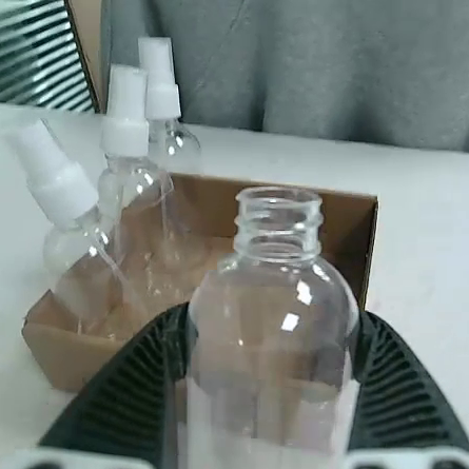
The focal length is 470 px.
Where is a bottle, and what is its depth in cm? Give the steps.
Pixel: (175, 150)
Endpoints: (162, 38), (177, 171)
Span in pixels = √((177 - 162)² + (171 - 38)²) = 134 px
True span ≈ 7.3 cm
Depth = focal length · true span / span in pixels = 470 · 7.3 / 134 = 25.6 cm
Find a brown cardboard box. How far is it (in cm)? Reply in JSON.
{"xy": [70, 357], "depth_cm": 22.0}
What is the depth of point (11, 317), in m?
0.300
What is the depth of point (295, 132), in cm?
46.1
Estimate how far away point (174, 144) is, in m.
0.275
